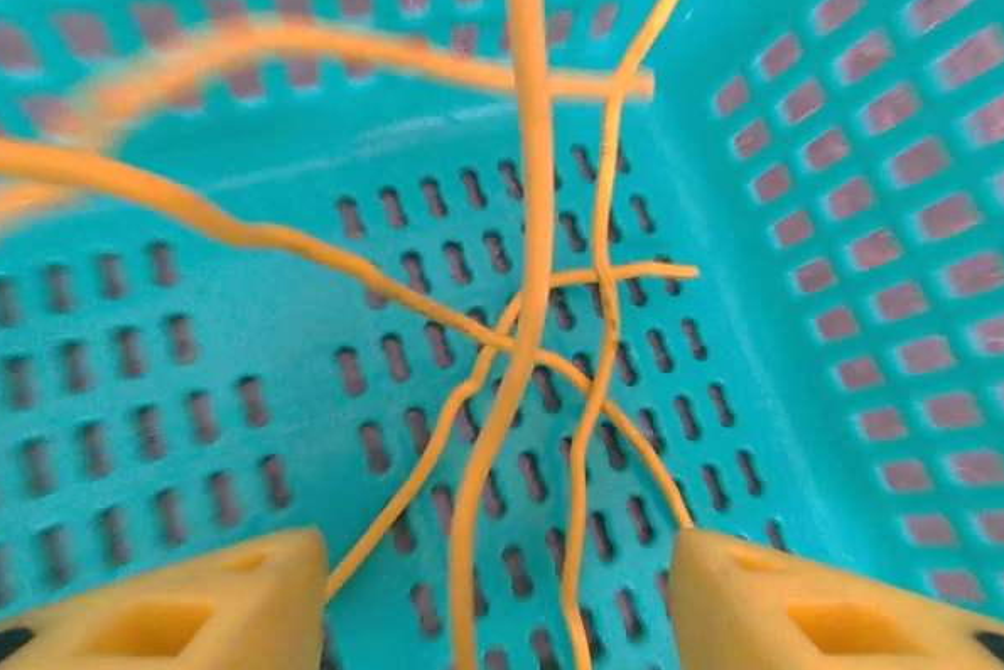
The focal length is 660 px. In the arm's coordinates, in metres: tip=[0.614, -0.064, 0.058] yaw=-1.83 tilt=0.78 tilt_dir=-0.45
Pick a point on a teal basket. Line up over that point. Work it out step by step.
Teal basket: pixel (171, 395)
Spot straight below the gripper: (468, 551)
Error right in the image: about -0.055 m
Error up in the image: about 0.027 m
Image right, in the arm's axes = (cos(yaw), sin(yaw)) = (cos(-1.83), sin(-1.83)) = (-0.256, -0.967)
Image up, in the arm's axes = (-sin(yaw), cos(yaw)) = (0.967, -0.256)
Move = error right * image right + error up * image up = -0.055 * (-0.256, -0.967) + 0.027 * (0.967, -0.256) = (0.040, 0.046) m
New position = tip + move = (0.614, -0.064) + (0.040, 0.046) = (0.654, -0.018) m
Distance to move = sqrt(0.040^2 + 0.046^2) = 0.061 m
Lined up to begin with (within 0.02 m)? 0.061 >= 0.02, so no
